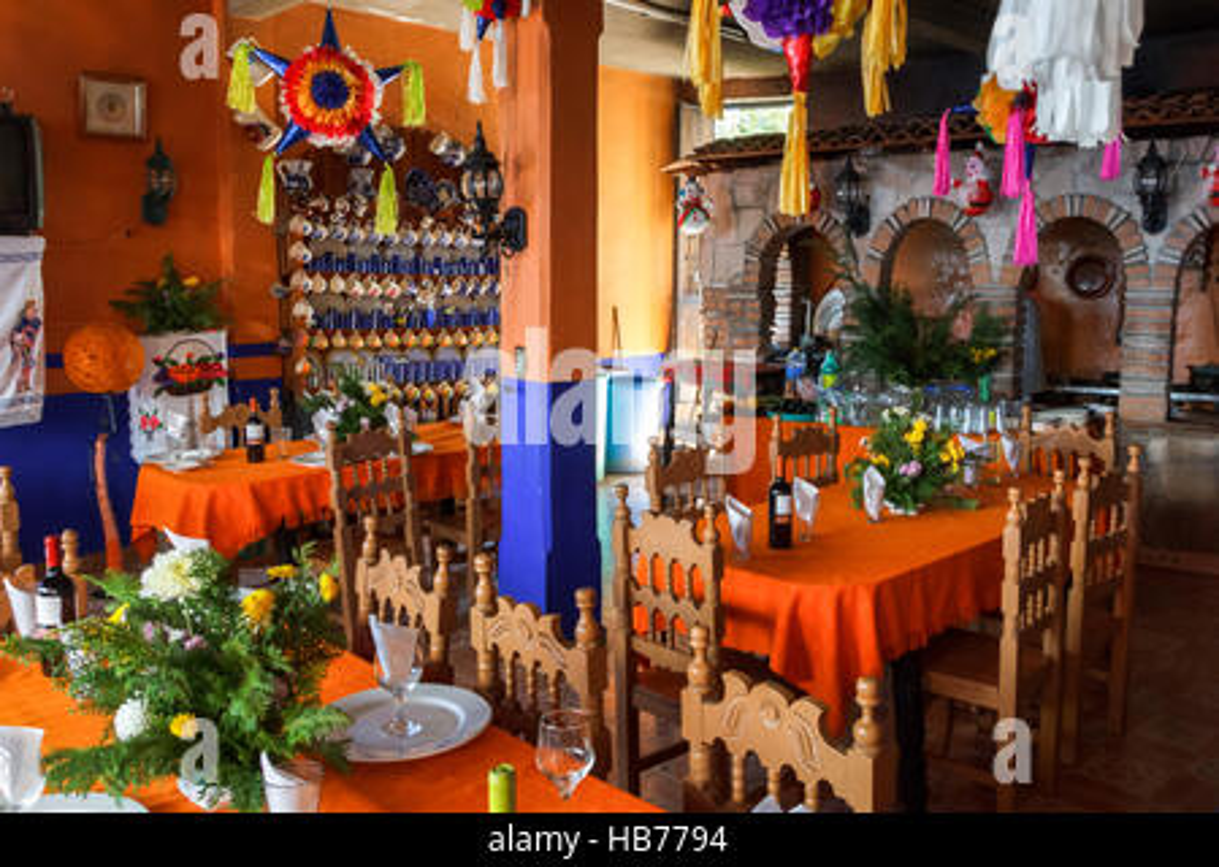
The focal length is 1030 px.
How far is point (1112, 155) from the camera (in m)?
5.562
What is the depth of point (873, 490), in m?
3.677
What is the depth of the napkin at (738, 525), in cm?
315.6
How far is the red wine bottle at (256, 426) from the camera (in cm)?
489.1
